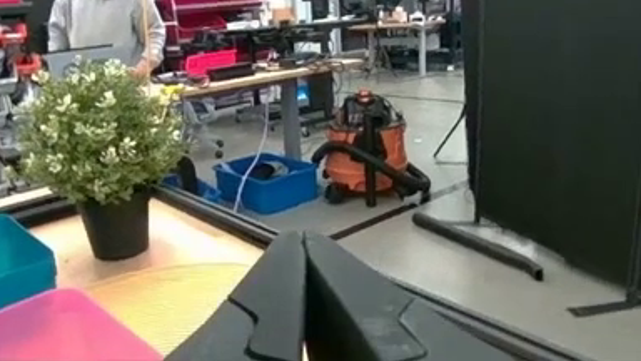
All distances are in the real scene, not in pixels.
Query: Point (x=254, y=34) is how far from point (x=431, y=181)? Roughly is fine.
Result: It comes to 143 cm.
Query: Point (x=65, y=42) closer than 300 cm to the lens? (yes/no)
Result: Yes
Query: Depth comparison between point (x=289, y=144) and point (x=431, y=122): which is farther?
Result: Point (x=431, y=122), by depth.
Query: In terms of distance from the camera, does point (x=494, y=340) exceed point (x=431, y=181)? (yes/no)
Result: No
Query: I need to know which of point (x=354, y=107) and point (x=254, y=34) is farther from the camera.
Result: Point (x=254, y=34) is farther.
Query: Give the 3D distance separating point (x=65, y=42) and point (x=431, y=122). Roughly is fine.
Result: Around 279 cm, point to point.
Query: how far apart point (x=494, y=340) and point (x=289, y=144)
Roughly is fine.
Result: About 282 cm, straight-line.
